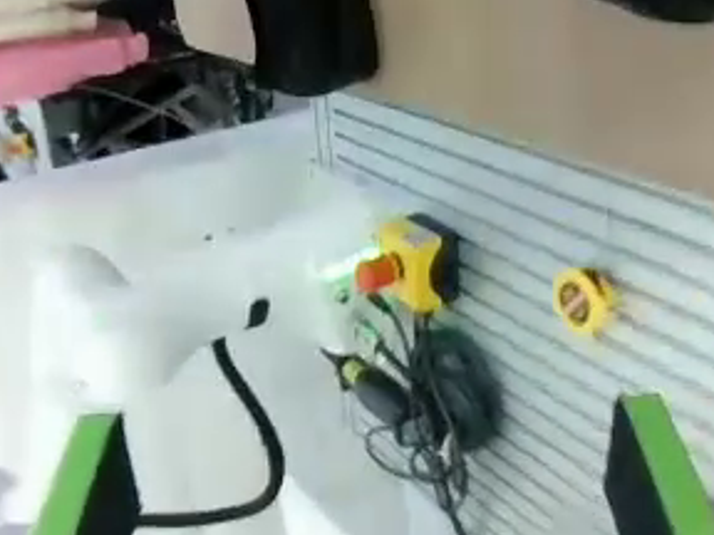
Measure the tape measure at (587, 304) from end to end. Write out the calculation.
True size ≈ 5.9 cm
Endpoints: (587, 268), (587, 335)
Apparent size = 335 - 268 = 67 px
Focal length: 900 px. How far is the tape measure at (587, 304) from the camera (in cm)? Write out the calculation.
Depth = focal length · true size / apparent size = 900 · 5.9 / 67 = 79.3 cm
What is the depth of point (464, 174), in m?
0.904
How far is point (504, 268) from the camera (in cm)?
88.5
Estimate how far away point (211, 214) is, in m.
2.205
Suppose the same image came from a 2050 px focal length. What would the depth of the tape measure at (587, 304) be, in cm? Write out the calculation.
Depth = focal length · true size / apparent size = 2050 · 5.9 / 67 = 180.5 cm
